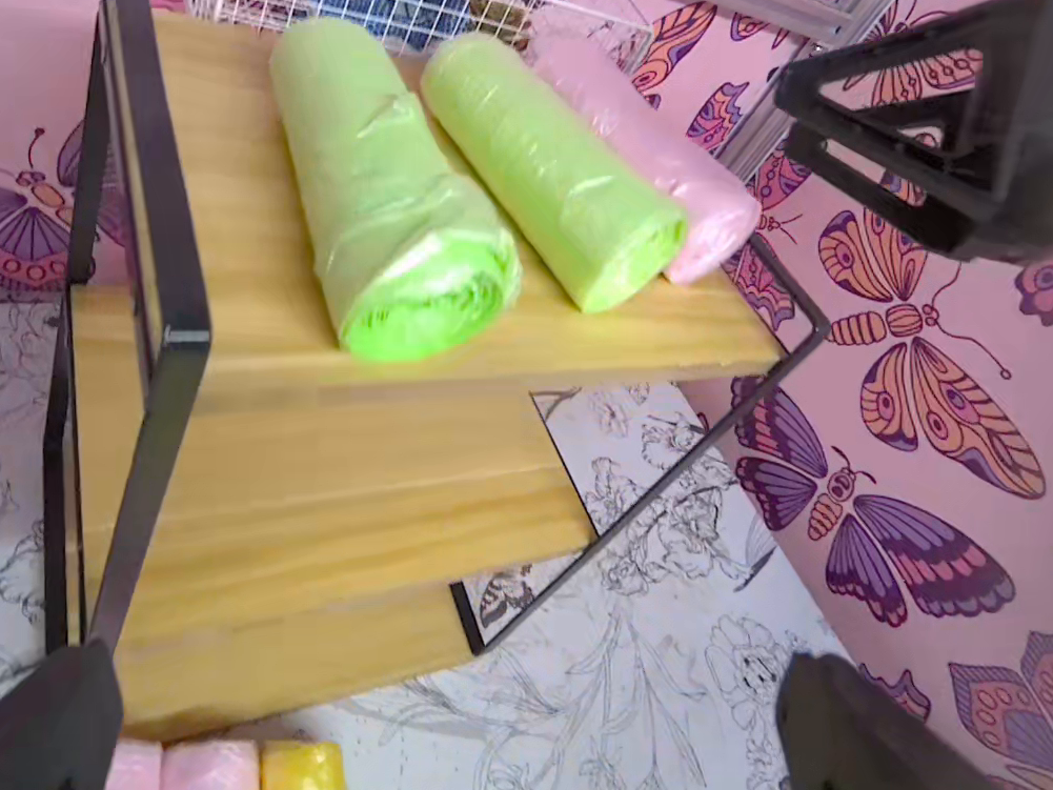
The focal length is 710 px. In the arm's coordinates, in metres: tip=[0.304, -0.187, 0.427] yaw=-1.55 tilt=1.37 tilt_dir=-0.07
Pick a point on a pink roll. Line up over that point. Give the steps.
Pink roll: pixel (566, 58)
Where the gripper would land: below the image
Gap right in the image ≈ 0.075 m
Gap up in the image ≈ 0.319 m
Image right, in the arm's axes = (cos(yaw), sin(yaw)) = (cos(-1.55), sin(-1.55)) = (0.021, -1.000)
Image up, in the arm's axes = (-sin(yaw), cos(yaw)) = (1.000, 0.021)
Move = gap right × image right + gap up × image up = 0.075 × (0.021, -1.000) + 0.319 × (1.000, 0.021) = (0.321, -0.068) m
Target = tip + move = (0.304, -0.187) + (0.321, -0.068) = (0.625, -0.255) m
Length of the move = √(0.321² + (-0.068)²) = 0.328 m
Already lined up (within 0.02 m)? 0.328 ≥ 0.02, so no
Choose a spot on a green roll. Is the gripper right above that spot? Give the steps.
Green roll: pixel (412, 238)
Where the gripper would land: below the image
Gap right in the image ≈ -0.002 m
Gap up in the image ≈ 0.128 m
Image right, in the arm's axes = (cos(yaw), sin(yaw)) = (cos(-1.55), sin(-1.55)) = (0.021, -1.000)
Image up, in the arm's axes = (-sin(yaw), cos(yaw)) = (1.000, 0.021)
Move = gap right × image right + gap up × image up = -0.002 × (0.021, -1.000) + 0.128 × (1.000, 0.021) = (0.128, 0.005) m
Target = tip + move = (0.304, -0.187) + (0.128, 0.005) = (0.432, -0.182) m
Length of the move = √(0.128² + 0.005²) = 0.128 m
Lined up (within 0.02 m)? 0.128 ≥ 0.02, so no
